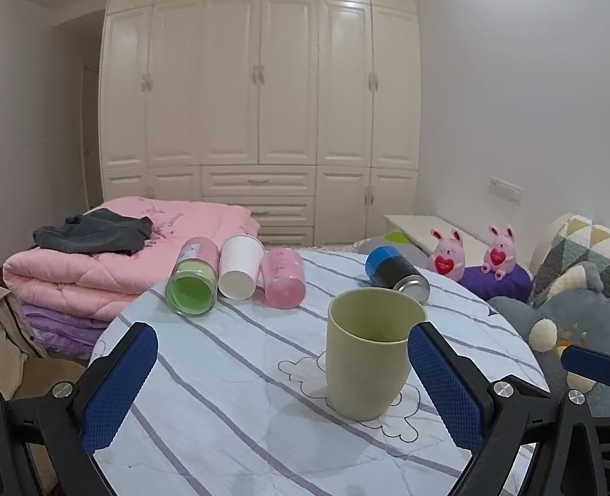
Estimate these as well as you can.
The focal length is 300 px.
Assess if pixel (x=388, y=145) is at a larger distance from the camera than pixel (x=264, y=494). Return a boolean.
true

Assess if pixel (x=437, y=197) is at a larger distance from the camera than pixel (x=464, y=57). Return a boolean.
true

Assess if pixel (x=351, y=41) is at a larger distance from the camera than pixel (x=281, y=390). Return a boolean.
true

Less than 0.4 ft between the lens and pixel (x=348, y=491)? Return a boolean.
false

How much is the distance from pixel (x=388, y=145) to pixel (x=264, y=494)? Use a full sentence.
Pixel (x=388, y=145) and pixel (x=264, y=494) are 7 ft apart.

